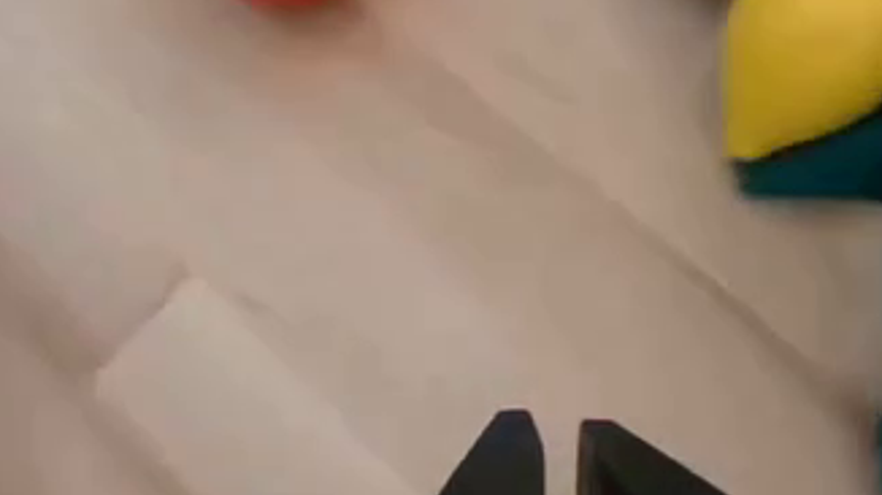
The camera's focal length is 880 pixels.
Question: If the camera were rotated 180 degrees about its viewing axis, would the yellow lemon appear to the right of the gripper? Return JSON.
Answer: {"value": "no"}

Question: A vertical line starts at the photo's centre and slides sideways. To cross the yellow lemon before reaching a side edge, which way should it slide, left or right? Return JSON.
Answer: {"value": "right"}

